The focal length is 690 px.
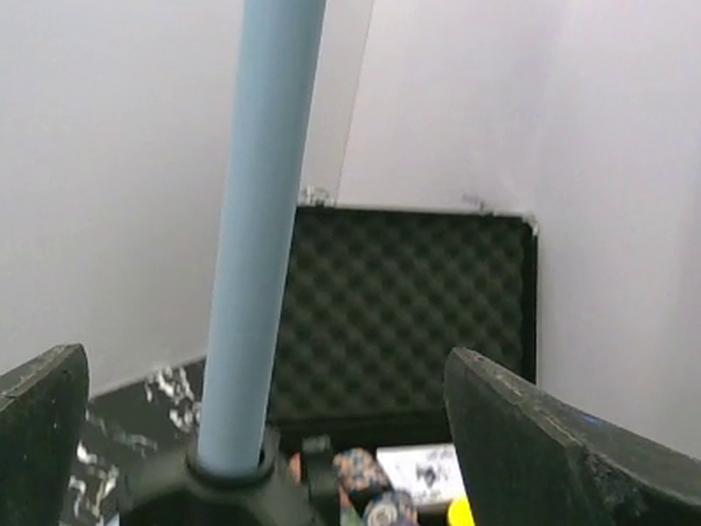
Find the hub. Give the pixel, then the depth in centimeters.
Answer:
(218, 514), 18.9 centimeters

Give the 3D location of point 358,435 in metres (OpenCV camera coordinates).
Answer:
(0.007, 0.160, 0.636)

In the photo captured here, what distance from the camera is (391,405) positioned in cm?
67.1

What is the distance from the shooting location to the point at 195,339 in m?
0.780

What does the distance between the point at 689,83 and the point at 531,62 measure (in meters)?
0.148

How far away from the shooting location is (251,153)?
0.164m

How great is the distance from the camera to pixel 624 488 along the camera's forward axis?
0.262 feet

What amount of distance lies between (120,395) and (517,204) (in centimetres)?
46.0

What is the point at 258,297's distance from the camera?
17.8 cm

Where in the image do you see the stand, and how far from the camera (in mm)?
[261, 206], 169 mm

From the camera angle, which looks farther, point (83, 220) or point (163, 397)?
point (163, 397)

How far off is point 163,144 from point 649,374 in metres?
0.519

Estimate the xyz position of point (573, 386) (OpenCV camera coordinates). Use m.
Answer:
(0.229, 0.128, 0.732)

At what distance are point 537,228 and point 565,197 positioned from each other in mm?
43

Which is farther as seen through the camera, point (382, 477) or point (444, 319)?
point (444, 319)

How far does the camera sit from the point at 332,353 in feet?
2.117

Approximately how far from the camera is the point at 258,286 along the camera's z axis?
17.7 centimetres

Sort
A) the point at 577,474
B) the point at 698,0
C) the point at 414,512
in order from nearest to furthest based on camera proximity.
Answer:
the point at 577,474, the point at 414,512, the point at 698,0

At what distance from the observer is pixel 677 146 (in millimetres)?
637
